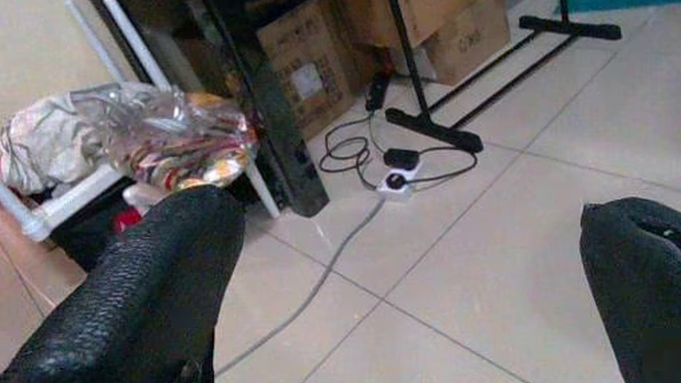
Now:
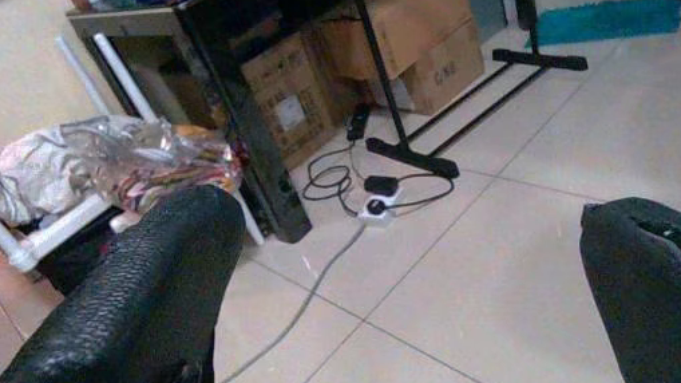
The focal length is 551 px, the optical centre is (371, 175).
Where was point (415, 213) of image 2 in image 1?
[436, 188]
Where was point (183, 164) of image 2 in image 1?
[197, 134]
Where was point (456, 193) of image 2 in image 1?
[480, 168]
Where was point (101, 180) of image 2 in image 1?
[112, 149]
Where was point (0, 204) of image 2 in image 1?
[12, 172]
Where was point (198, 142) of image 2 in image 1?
[212, 112]
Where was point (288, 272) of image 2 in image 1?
[304, 247]
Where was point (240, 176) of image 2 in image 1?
[255, 147]
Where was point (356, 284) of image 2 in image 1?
[374, 261]
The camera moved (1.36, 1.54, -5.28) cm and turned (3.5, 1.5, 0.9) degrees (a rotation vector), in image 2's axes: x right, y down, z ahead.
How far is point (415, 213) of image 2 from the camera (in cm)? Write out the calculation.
Match in image 1: (436, 188)
Lens distortion: small
Corrected for the turn = (436, 188) rotated by (-3.5, -1.5, -0.9) degrees = (422, 221)
Shift in y = 221 - 213 = 8 px, too small to triangulate
Depth by eye ≈ 142.9 cm
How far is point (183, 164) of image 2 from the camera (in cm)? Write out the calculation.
Match in image 1: (197, 134)
Lens distortion: small
Corrected for the turn = (197, 134) rotated by (-3.5, -1.5, -0.9) degrees = (181, 170)
Shift in y = 170 - 164 = 6 px, too small to triangulate
Depth by eye ≈ 124.4 cm
